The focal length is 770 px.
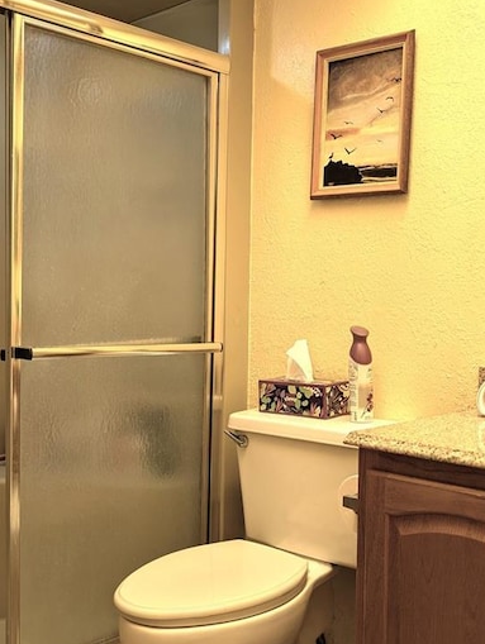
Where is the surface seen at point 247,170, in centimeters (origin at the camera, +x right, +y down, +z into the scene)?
(2, -48, 243)

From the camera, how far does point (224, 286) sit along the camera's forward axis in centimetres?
238

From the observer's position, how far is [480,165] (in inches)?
73.7

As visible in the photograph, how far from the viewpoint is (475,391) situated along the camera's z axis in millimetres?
1886

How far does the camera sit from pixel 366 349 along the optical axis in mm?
2015

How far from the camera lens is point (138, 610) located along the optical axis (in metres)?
1.61

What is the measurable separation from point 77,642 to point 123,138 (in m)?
1.39

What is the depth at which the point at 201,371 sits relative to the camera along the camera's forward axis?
2.36 metres

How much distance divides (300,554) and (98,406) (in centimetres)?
67

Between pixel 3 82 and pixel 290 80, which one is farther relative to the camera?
pixel 3 82

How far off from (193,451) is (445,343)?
33.6 inches

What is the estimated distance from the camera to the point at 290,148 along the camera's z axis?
7.63 feet

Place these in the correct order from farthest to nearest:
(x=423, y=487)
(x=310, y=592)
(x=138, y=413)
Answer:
(x=138, y=413) → (x=310, y=592) → (x=423, y=487)

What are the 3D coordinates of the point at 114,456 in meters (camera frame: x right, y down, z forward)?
(-0.36, 0.38, 2.15)

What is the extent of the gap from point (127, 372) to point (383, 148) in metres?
0.94

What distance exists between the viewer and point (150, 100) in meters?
2.21

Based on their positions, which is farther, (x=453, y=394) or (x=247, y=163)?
(x=247, y=163)

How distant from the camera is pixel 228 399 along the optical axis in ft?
7.85

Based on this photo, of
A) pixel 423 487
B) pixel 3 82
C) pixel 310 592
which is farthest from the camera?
pixel 3 82

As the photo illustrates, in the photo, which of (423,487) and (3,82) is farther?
(3,82)

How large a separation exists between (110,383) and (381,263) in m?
0.82

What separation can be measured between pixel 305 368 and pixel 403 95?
78cm

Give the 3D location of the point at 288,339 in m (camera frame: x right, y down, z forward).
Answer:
(0.14, 0.05, 2.33)
